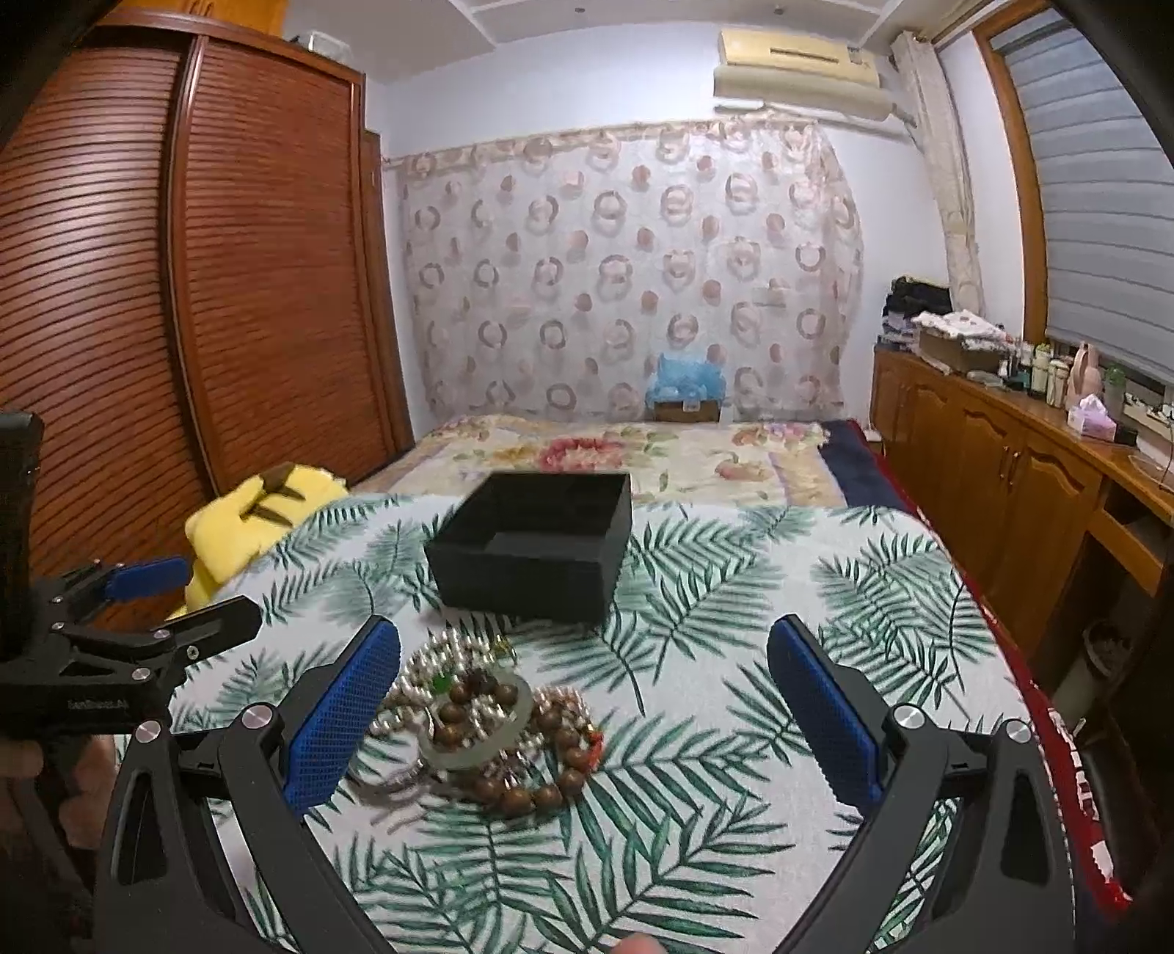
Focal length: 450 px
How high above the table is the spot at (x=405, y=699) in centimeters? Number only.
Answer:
0.0
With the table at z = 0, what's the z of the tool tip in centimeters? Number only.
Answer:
12.3
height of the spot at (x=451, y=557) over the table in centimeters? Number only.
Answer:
4.9
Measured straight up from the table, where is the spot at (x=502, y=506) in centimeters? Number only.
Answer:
2.5
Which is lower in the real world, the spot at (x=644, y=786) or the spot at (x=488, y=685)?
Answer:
spot at (x=644, y=786)
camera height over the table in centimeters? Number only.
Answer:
21.5
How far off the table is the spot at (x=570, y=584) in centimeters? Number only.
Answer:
3.5
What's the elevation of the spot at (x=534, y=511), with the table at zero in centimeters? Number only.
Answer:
2.1
